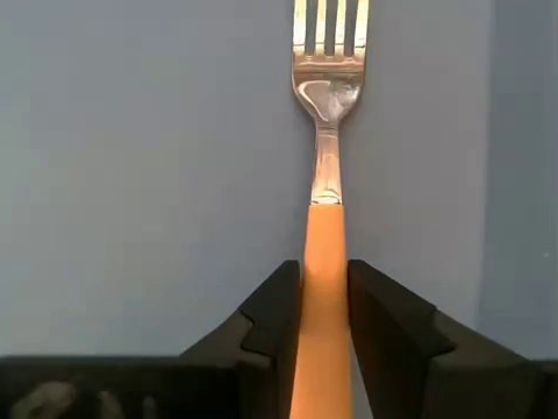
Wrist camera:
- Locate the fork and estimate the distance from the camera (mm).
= (326, 140), 111mm
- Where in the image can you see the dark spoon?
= not in this picture
